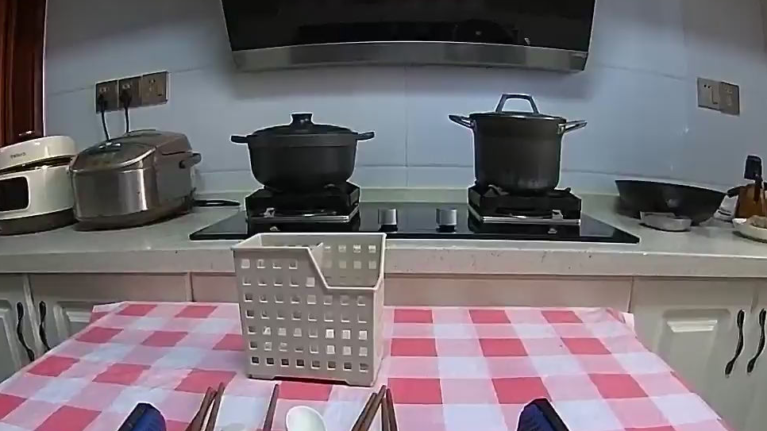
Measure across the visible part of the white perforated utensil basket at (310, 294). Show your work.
Real size ≈ 14.7 cm
Edge pixels: (240, 309), (383, 309)
Apparent size = 383 - 240 = 143 px
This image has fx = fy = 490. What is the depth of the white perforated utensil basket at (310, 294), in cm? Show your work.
Distance = focal length * real size / apparent size = 490 * 14.7 / 143 = 50.4 cm
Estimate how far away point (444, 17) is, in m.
1.02
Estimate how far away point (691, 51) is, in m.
1.06
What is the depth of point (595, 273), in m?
0.69
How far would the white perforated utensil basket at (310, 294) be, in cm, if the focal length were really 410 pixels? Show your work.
Distance = focal length * real size / apparent size = 410 * 14.7 / 143 = 42.1 cm
